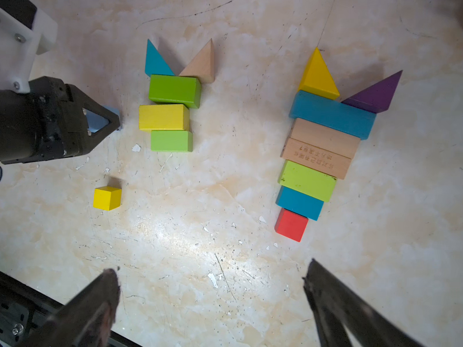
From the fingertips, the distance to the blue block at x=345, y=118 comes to 9 inches.
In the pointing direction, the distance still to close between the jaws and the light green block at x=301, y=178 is 6 inches.
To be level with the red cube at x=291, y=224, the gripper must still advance 5 inches.
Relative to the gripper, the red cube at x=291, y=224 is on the right.
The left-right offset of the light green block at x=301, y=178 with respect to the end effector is 4 inches right.
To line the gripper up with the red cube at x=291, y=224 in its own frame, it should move 4 inches right and 3 inches down.
